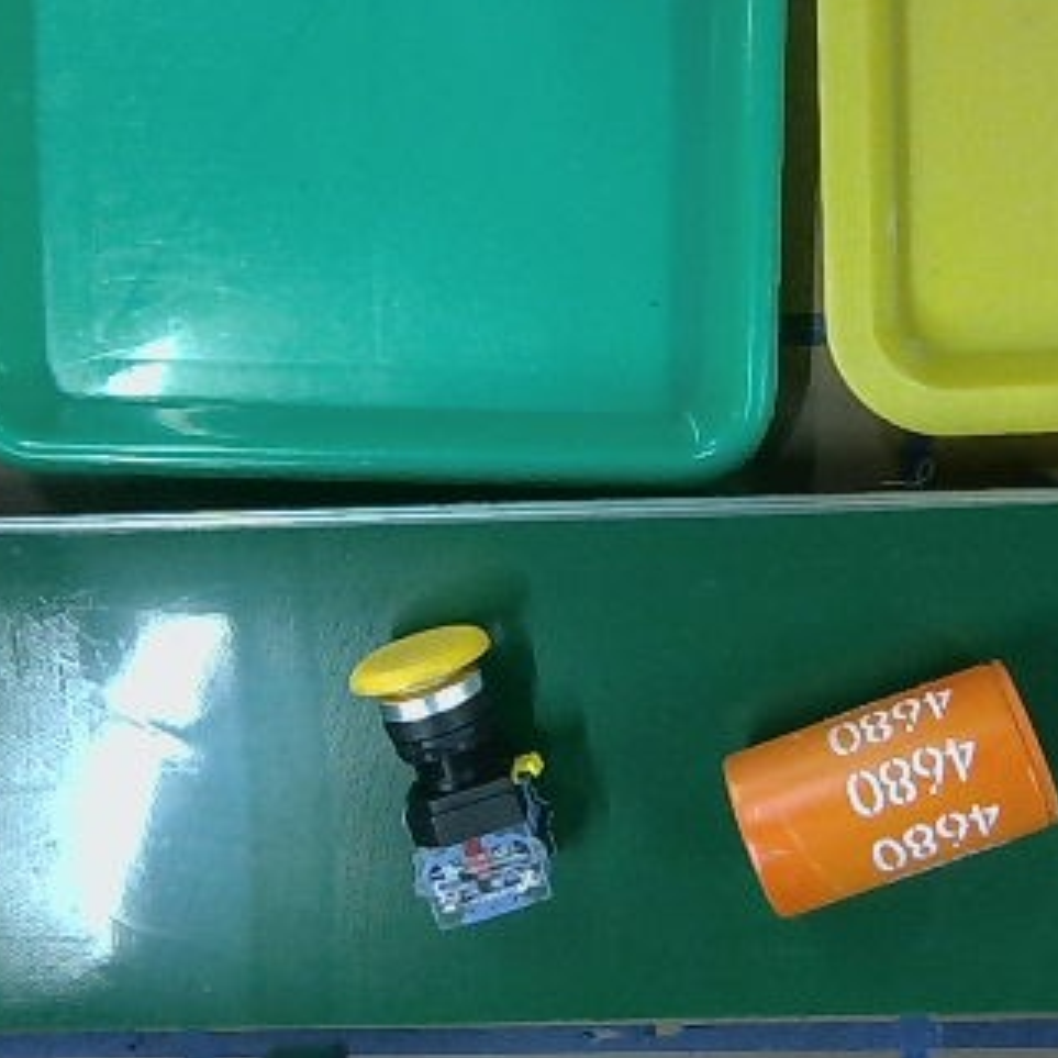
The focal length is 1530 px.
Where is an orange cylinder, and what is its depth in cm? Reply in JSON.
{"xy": [921, 779], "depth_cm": 40.5}
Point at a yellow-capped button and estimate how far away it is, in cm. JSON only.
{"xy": [420, 664], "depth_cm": 41.4}
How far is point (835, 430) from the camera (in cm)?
48.9
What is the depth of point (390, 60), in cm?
47.2
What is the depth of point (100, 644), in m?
0.432
